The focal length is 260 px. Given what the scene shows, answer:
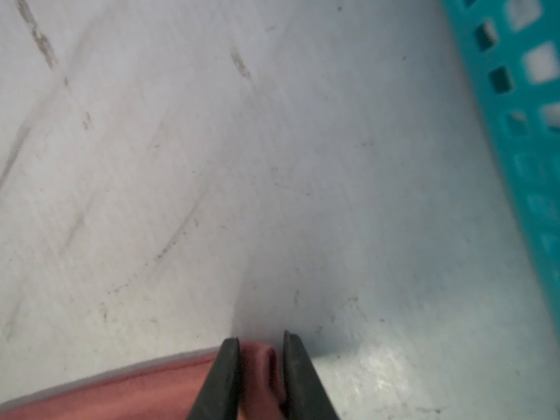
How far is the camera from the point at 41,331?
0.102 metres

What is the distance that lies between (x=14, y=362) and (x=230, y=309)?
0.327 ft

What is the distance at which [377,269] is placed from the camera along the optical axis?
95 millimetres

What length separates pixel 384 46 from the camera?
0.085m

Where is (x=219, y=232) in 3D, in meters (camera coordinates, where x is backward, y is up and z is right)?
(-0.095, -0.008, -0.023)

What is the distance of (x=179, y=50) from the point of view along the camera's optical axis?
87 millimetres

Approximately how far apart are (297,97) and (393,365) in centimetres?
9.6

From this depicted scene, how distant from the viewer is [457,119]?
0.287ft

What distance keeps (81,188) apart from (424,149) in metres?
0.125

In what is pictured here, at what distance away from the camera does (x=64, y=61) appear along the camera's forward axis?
0.290 feet

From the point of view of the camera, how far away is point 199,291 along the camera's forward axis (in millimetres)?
98

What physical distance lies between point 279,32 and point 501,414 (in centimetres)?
14.7

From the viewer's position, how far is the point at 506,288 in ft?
0.309

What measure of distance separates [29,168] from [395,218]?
139 millimetres

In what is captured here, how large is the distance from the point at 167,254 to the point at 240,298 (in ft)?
0.105

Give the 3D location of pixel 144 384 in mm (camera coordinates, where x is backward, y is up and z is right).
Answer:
(-102, -66, -55)

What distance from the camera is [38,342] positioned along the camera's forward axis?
10.3 cm

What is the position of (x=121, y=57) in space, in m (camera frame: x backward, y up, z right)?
(-0.088, 0.052, -0.057)
